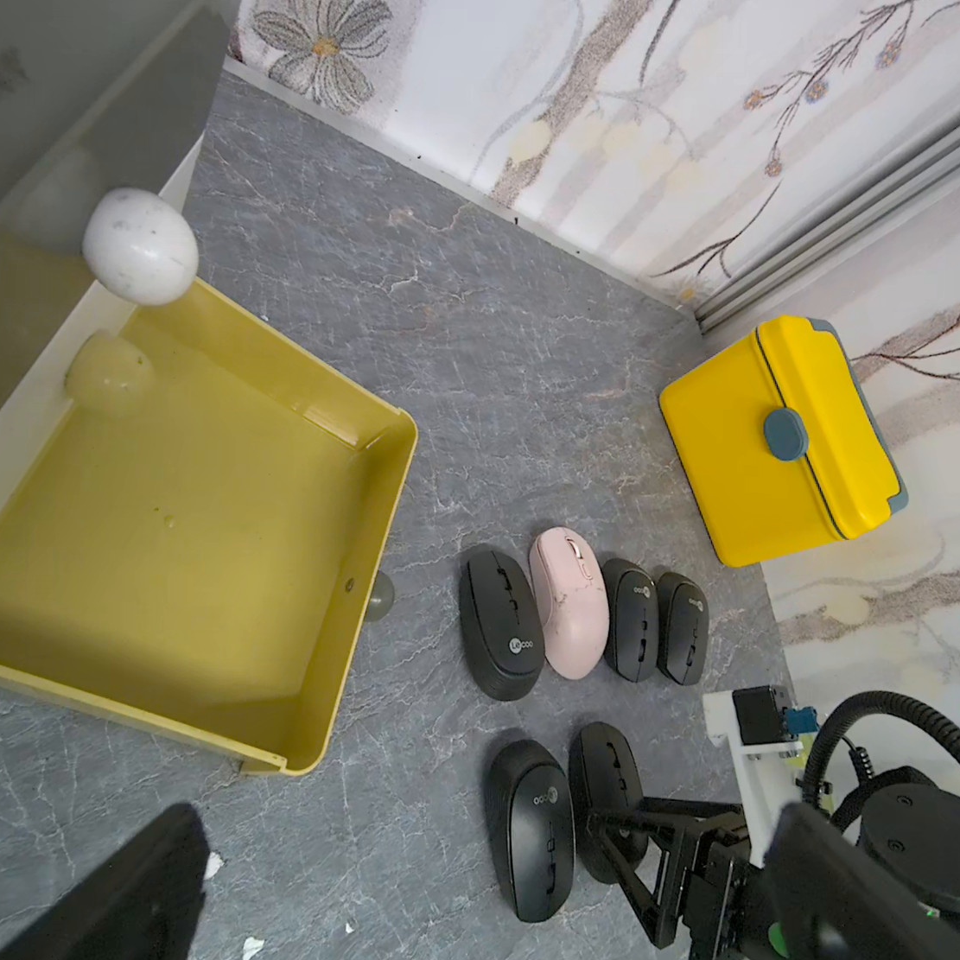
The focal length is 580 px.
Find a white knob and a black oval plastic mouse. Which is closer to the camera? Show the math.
White knob: at (136, 244), depth ≈ 15.0 cm
Black oval plastic mouse: at (683, 607), depth ≈ 52.3 cm
Compare the depths: 15.0 < 52.3
Closer: white knob
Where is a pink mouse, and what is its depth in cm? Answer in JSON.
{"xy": [568, 582], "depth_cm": 43.6}
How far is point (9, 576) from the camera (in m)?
0.253
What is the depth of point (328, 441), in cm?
36.9
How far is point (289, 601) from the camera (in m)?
0.329
